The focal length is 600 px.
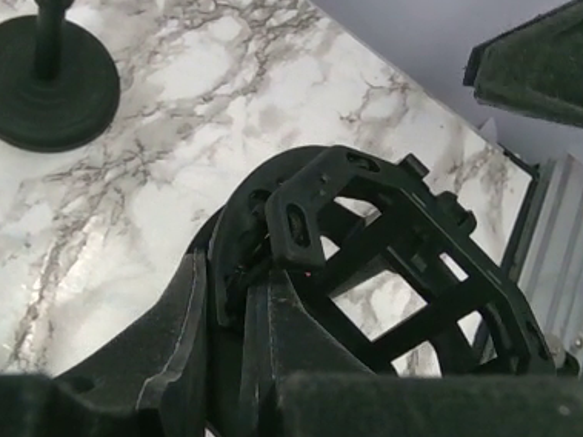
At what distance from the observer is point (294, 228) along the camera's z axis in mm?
137

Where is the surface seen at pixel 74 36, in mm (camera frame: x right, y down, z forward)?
(-166, -139, 448)

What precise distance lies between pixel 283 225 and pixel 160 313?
0.127 ft

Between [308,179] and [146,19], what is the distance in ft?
1.311

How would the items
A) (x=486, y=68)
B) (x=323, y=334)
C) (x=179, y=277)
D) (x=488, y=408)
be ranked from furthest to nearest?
(x=486, y=68)
(x=179, y=277)
(x=323, y=334)
(x=488, y=408)

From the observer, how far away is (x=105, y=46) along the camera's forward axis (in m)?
0.474

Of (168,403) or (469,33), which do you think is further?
(469,33)

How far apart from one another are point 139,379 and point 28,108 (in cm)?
39.1

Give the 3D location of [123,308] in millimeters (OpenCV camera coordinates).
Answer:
(-118, 63, 419)

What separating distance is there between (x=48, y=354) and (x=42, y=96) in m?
0.181

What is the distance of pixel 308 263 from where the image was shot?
0.128 m

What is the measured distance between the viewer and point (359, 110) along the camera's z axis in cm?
56.0

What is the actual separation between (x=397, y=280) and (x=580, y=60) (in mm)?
384

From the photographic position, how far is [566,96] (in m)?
0.149

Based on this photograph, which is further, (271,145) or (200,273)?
(271,145)

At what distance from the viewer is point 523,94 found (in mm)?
153

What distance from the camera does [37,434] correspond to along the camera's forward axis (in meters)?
0.036

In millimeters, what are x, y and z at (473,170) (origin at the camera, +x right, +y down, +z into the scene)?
(177, -48, 595)

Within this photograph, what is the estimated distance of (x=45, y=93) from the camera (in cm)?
42.3

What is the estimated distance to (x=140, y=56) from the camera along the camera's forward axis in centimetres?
48.4

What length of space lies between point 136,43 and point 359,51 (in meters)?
0.217

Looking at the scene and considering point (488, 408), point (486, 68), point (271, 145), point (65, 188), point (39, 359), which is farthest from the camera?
point (271, 145)

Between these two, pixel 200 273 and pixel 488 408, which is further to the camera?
pixel 200 273
